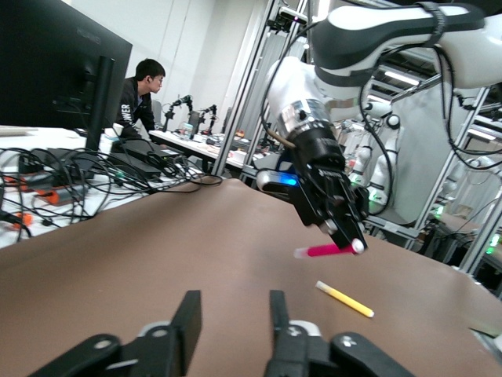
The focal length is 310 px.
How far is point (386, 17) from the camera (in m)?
0.380
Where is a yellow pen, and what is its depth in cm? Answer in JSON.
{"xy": [351, 302], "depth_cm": 60.6}
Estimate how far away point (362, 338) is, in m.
0.108
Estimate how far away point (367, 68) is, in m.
0.418
